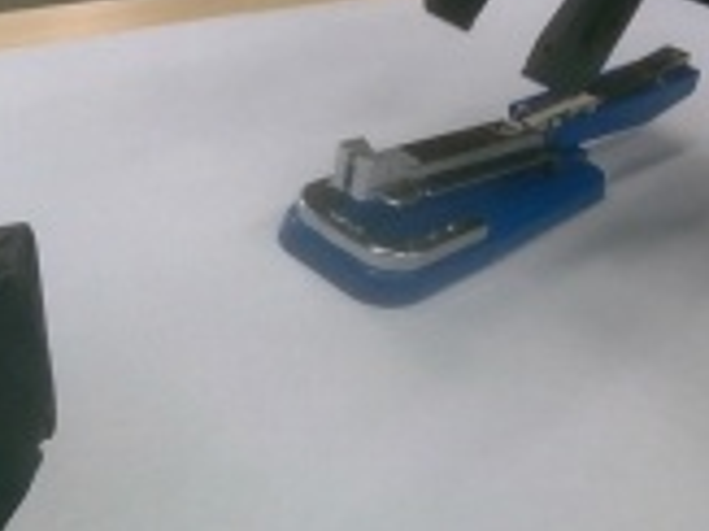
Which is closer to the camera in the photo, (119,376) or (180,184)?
(119,376)

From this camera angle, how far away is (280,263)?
309 millimetres

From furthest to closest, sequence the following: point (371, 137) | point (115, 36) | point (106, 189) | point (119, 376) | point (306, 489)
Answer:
point (115, 36)
point (371, 137)
point (106, 189)
point (119, 376)
point (306, 489)

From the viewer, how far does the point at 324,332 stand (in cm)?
28.1

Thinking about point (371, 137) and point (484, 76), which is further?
point (484, 76)

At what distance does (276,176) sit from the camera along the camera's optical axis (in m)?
0.36

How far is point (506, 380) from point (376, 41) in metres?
0.28

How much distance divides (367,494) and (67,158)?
185 mm

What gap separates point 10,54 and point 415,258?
0.23 meters

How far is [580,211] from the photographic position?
1.183 ft

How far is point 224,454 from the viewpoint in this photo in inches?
9.30

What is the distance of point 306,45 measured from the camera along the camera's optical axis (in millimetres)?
477

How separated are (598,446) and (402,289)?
0.08m

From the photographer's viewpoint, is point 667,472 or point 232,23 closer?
point 667,472

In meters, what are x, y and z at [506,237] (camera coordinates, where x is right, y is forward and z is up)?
(0.052, 0.323, 0.010)

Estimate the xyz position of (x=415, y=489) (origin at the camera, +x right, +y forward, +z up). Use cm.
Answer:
(1.5, 23.3, -5.4)

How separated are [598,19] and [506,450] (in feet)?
0.48

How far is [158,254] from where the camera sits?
30.4cm

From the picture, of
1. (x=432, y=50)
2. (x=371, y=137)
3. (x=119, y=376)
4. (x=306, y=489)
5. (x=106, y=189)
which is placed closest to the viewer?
(x=306, y=489)

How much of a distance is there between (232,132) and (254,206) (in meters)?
0.06

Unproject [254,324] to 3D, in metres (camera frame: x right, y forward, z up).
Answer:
(-0.029, 0.280, -0.017)

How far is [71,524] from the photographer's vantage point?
0.704ft

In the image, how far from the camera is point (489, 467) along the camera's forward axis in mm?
242
